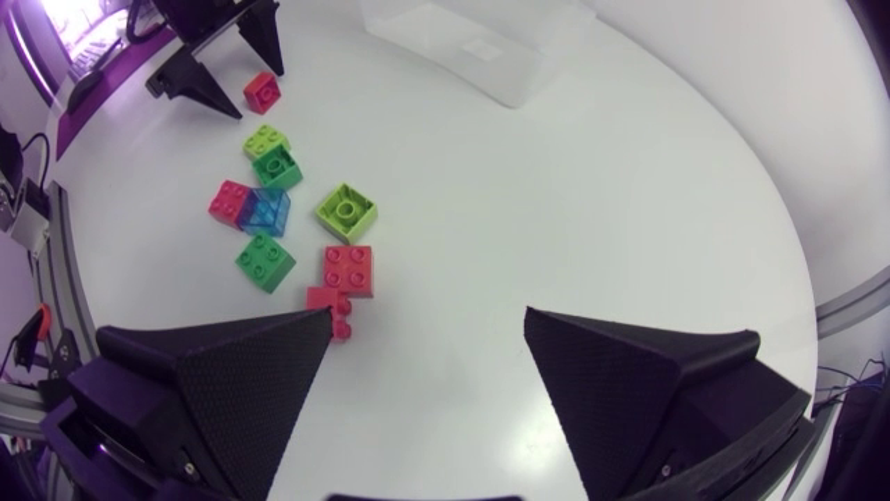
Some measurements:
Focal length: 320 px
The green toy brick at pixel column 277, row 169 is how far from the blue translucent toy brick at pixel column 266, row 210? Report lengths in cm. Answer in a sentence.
The blue translucent toy brick at pixel column 266, row 210 and the green toy brick at pixel column 277, row 169 are 3.6 centimeters apart.

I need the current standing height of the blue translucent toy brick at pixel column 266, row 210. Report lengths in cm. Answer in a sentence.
As it sits, the blue translucent toy brick at pixel column 266, row 210 is 2.2 centimeters tall.

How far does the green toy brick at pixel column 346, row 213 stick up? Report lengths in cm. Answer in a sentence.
The green toy brick at pixel column 346, row 213 stands 2.2 centimeters high.

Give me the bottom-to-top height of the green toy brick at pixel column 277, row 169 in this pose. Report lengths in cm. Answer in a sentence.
In this pose, the height of the green toy brick at pixel column 277, row 169 is 2.2 centimeters.

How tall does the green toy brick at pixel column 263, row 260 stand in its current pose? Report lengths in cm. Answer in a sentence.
The green toy brick at pixel column 263, row 260 stands 2.2 centimeters high.

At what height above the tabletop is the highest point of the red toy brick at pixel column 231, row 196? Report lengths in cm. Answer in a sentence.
The top of the red toy brick at pixel column 231, row 196 is 2.2 centimeters above the tabletop.

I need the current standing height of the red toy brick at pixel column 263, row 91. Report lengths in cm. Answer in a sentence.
As it sits, the red toy brick at pixel column 263, row 91 is 3.1 centimeters tall.

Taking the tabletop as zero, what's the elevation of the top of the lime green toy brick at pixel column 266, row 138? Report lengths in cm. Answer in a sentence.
The top of the lime green toy brick at pixel column 266, row 138 is 2.2 centimeters above the tabletop.

